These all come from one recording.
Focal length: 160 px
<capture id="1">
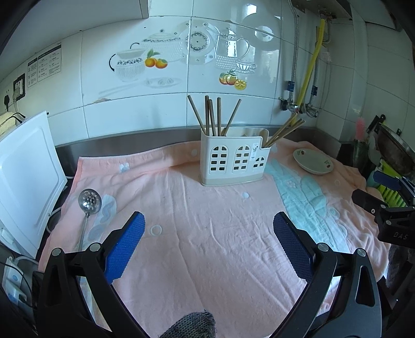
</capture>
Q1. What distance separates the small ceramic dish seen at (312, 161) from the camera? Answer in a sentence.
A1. In this image, the depth of the small ceramic dish seen at (312, 161) is roughly 56.8 cm.

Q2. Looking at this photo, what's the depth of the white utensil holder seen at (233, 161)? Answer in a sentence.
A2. The white utensil holder seen at (233, 161) appears at a camera distance of 40.5 cm.

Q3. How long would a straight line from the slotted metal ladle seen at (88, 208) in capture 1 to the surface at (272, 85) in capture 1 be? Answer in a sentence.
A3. A string stretched from the slotted metal ladle seen at (88, 208) in capture 1 to the surface at (272, 85) in capture 1 would measure 69.0 cm.

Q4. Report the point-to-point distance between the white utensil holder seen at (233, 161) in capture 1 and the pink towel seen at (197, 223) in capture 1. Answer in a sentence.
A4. Between the white utensil holder seen at (233, 161) in capture 1 and the pink towel seen at (197, 223) in capture 1, the distance is 18.0 cm.

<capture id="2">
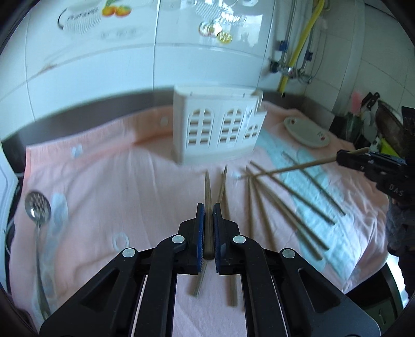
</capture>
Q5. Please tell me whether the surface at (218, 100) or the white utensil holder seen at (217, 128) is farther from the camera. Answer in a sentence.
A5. Measured from the camera, the farther of the surface at (218, 100) and the white utensil holder seen at (217, 128) is the white utensil holder seen at (217, 128).

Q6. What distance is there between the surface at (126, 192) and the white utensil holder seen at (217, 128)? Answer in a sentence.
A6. The surface at (126, 192) and the white utensil holder seen at (217, 128) are 19.4 cm apart.

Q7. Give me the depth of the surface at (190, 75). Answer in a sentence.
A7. The surface at (190, 75) lies at roughly 35.2 cm from the camera.

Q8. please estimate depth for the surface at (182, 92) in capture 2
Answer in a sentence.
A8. The estimated depth of the surface at (182, 92) in capture 2 from the camera is 22.1 cm.

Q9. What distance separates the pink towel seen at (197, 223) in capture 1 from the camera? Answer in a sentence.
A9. The pink towel seen at (197, 223) in capture 1 is at a depth of 32.2 cm.

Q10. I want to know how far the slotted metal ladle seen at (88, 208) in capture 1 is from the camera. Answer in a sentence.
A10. The slotted metal ladle seen at (88, 208) in capture 1 appears at a camera distance of 29.3 cm.

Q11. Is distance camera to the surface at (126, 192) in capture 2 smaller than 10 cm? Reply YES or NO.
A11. NO.

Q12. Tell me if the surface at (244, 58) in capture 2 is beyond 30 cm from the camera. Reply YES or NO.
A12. YES.

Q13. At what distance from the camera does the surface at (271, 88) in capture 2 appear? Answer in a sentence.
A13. The range from the camera to the surface at (271, 88) in capture 2 is 49.4 cm.

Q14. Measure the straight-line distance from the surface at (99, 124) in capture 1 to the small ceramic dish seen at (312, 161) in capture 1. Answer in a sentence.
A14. A straight line from the surface at (99, 124) in capture 1 to the small ceramic dish seen at (312, 161) in capture 1 would be 79.8 cm long.

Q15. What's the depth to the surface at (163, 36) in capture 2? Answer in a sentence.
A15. Relative to the camera, the surface at (163, 36) in capture 2 sits at a depth of 25.1 cm.

